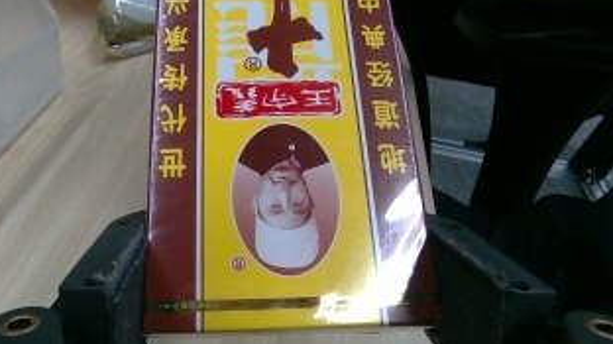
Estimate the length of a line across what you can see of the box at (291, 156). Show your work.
Actual size: about 5.9 cm
Edges: (152, 156), (415, 156)
Apparent size = 415 - 152 = 263 px
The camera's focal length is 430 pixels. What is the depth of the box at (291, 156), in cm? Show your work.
Distance from the camera = focal length * actual size / apparent size = 430 * 5.9 / 263 = 9.6 cm
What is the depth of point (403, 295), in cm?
8.6
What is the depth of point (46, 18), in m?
0.284
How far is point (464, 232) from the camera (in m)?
0.087
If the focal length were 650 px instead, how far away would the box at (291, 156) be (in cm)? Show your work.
Distance from the camera = focal length * actual size / apparent size = 650 * 5.9 / 263 = 14.6 cm
